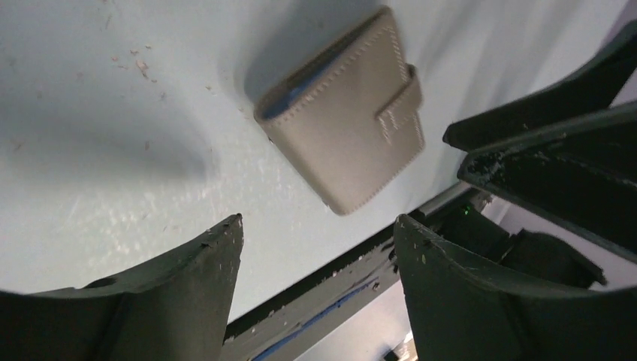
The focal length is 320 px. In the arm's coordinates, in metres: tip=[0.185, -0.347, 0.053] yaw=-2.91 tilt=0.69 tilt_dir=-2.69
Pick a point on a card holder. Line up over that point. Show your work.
Card holder: at (337, 116)
Going straight down, the gripper lands at: (269, 176)
Error right in the image ≈ 0.029 m
Error up in the image ≈ 0.035 m
Image right, in the arm's axes = (cos(yaw), sin(yaw)) = (cos(-2.91), sin(-2.91)) = (-0.973, -0.230)
Image up, in the arm's axes = (-sin(yaw), cos(yaw)) = (0.230, -0.973)
Move = error right × image right + error up × image up = 0.029 × (-0.973, -0.230) + 0.035 × (0.230, -0.973) = (-0.020, -0.041) m
New position = tip + move = (0.185, -0.347) + (-0.020, -0.041) = (0.165, -0.388) m
Length of the move = √((-0.020)² + (-0.041)²) = 0.046 m
Lined up already (within 0.02 m)? 0.046 ≥ 0.02, so no
